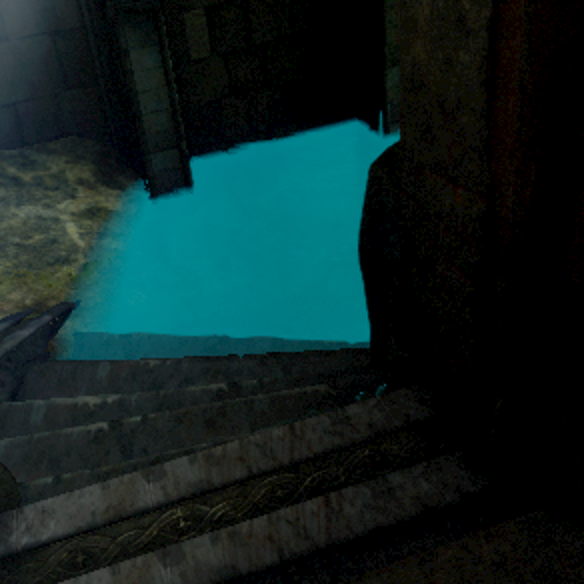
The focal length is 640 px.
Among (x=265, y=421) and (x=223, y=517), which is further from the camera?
(x=265, y=421)

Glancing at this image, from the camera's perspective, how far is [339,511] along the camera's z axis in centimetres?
231

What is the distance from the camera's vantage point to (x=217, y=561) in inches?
86.2

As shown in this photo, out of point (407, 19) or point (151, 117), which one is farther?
point (151, 117)

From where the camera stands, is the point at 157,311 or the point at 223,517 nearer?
the point at 223,517

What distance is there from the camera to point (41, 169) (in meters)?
8.10

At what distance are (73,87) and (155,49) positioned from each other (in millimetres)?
1724

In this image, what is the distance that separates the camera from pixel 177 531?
232 cm

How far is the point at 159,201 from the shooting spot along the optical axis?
8.14 metres

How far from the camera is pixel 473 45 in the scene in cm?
174

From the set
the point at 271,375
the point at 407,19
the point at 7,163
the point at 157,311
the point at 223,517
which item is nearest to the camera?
the point at 407,19

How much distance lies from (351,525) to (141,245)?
5.65 m

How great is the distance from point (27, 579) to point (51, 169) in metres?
6.91

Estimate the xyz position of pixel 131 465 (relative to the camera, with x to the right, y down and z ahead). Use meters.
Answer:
(-0.82, 0.84, 3.34)

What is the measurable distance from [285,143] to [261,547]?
7811 mm

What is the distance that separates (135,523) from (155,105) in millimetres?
6040

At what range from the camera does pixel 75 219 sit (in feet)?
24.6

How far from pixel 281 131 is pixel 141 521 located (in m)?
7.63

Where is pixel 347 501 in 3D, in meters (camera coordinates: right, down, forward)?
(0.16, 0.66, 2.34)

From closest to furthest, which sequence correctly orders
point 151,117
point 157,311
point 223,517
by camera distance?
point 223,517, point 157,311, point 151,117

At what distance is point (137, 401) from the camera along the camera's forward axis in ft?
14.8

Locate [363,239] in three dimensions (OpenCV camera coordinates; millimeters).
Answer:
(424, -356, 4119)

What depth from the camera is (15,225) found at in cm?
711
